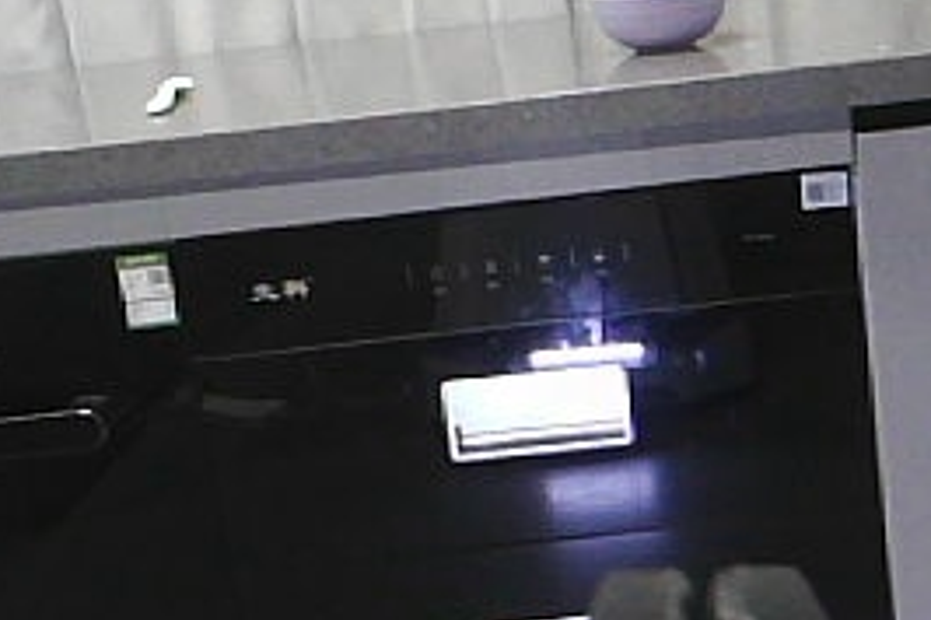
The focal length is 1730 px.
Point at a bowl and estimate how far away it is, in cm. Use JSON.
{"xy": [659, 12], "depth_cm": 157.8}
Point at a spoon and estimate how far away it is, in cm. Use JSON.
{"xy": [169, 96], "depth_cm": 165.6}
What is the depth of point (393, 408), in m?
1.534
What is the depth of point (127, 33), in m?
2.087
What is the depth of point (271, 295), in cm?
150.7
